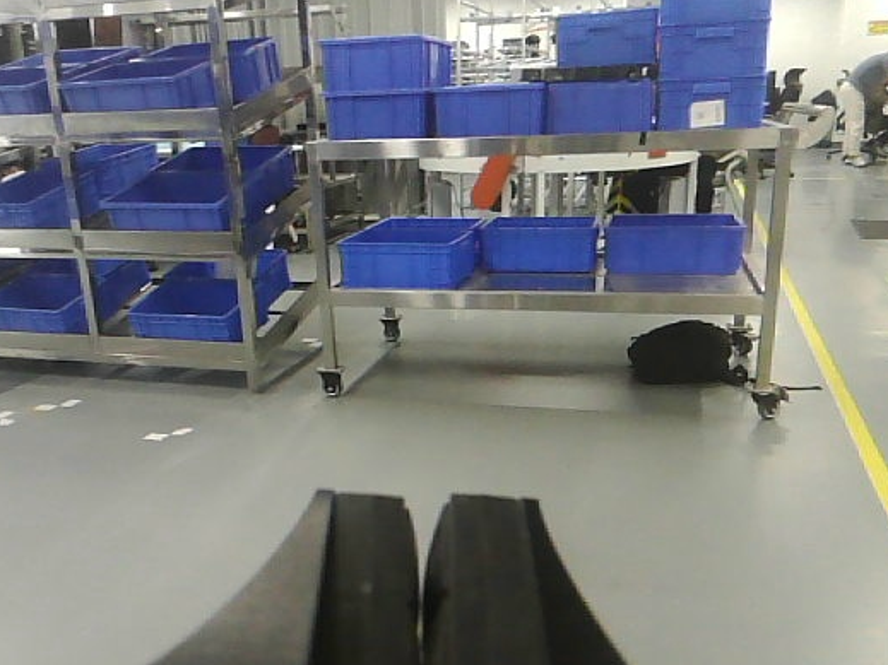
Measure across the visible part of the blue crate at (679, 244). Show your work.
Actual span ≈ 43.0 cm
Opposite edges: (606, 244), (741, 244)
Span in pixels = 741 − 606 = 135 px
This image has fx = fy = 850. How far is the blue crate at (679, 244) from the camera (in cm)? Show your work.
Distance from the camera = focal length × actual span / span in pixels = 850 × 43.0 / 135 = 270.7 cm
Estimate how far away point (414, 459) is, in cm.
239.0
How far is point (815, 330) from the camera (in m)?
3.400
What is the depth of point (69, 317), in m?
3.135
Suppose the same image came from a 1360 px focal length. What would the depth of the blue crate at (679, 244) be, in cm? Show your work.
Distance from the camera = focal length × actual span / span in pixels = 1360 × 43.0 / 135 = 433.2 cm
